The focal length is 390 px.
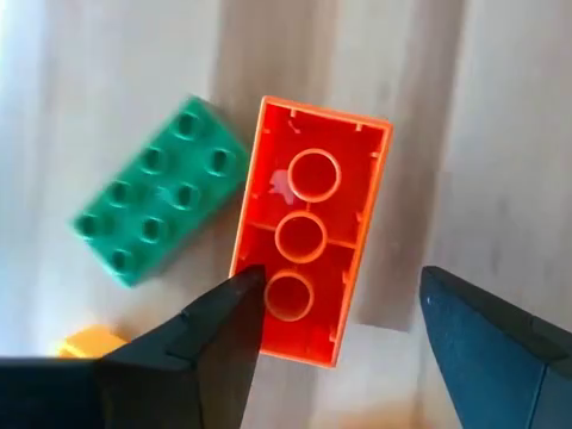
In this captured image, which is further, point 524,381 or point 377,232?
point 377,232

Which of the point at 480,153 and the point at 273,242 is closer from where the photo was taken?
the point at 273,242

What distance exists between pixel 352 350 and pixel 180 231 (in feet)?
0.250

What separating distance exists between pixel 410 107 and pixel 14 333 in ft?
0.606

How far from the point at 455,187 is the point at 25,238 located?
172mm

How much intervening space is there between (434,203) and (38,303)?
0.164 m

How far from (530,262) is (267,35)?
126 millimetres

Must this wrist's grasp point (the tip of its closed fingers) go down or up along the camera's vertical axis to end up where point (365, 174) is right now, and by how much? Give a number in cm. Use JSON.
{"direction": "up", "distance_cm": 3.1}

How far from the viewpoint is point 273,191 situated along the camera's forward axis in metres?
0.110

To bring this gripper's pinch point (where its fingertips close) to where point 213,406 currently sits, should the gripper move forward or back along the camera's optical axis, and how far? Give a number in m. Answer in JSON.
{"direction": "back", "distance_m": 0.041}

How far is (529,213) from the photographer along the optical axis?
0.129 m

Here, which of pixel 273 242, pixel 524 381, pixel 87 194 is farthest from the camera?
pixel 87 194

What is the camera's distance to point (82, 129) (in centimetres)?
15.9

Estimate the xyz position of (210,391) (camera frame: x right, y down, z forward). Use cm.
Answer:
(-1.3, 3.0, 6.6)

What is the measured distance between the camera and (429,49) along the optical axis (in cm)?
13.2

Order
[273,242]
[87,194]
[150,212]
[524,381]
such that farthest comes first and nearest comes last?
[87,194] > [150,212] > [273,242] > [524,381]

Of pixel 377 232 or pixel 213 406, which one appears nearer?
pixel 213 406

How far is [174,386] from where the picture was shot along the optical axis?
0.053m

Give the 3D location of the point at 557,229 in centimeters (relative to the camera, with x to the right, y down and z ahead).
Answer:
(9.5, 0.5, 12.7)

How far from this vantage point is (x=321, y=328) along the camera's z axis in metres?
0.110

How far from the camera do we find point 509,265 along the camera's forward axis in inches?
5.16

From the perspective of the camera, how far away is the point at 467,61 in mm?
130

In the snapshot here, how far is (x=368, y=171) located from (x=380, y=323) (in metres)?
0.065

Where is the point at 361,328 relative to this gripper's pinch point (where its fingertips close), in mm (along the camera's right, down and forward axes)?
(10, 22, 34)

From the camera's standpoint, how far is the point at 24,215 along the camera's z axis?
16.6 centimetres

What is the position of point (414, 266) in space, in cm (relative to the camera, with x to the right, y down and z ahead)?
(4.7, 1.9, 13.7)

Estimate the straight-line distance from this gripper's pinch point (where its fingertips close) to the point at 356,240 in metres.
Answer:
0.014
